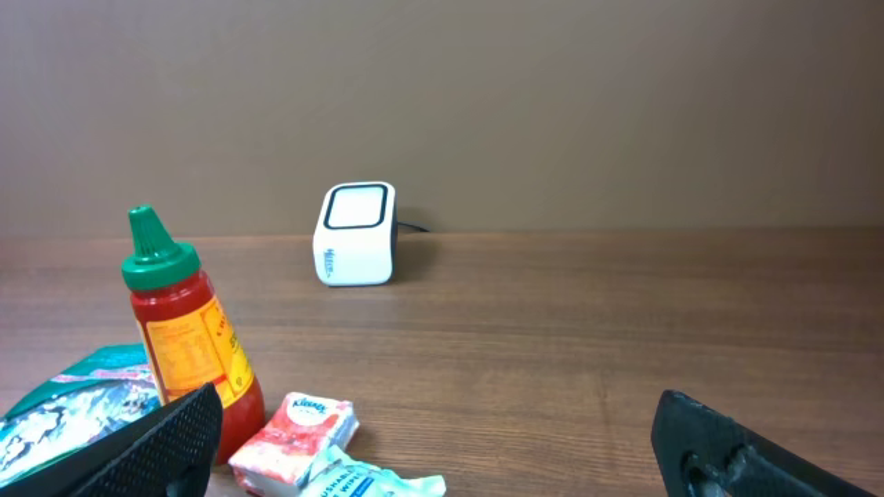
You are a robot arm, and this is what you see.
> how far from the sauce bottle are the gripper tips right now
227mm
